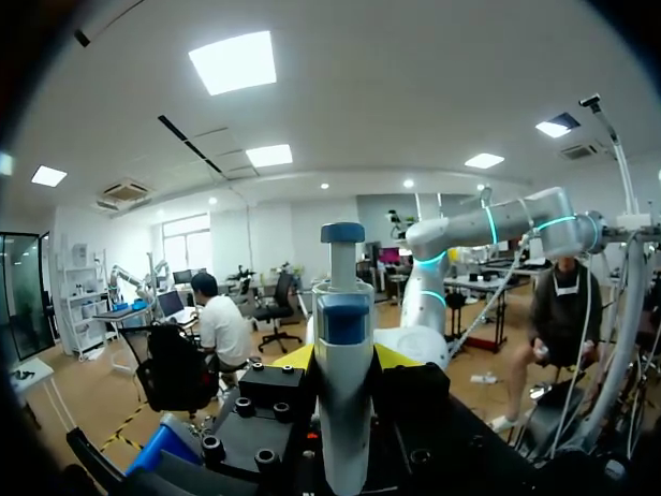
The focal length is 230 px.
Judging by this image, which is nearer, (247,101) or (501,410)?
(501,410)

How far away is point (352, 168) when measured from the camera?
385.3 centimetres

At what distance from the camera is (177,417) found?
1.163 metres

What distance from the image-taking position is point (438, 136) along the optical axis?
264.5cm

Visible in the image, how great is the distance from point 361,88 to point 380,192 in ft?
12.617

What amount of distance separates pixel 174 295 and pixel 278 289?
1.466 meters

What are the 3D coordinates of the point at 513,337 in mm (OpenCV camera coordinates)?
(2142, 1029, 1879)

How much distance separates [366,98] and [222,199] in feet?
11.578

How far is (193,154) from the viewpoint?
2360 millimetres

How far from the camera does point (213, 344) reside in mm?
1495

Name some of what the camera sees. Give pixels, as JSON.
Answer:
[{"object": "single white-and-blue pipette", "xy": [342, 303]}]

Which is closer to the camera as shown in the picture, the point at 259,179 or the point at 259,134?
the point at 259,134

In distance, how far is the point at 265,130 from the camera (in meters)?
2.288

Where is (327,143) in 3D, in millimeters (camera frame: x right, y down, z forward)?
(-49, -1421, 2864)

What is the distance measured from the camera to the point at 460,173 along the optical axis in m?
4.098

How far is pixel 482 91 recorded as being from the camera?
1477 mm

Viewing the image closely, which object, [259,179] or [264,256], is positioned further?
[264,256]

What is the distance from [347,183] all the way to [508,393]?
14.099ft
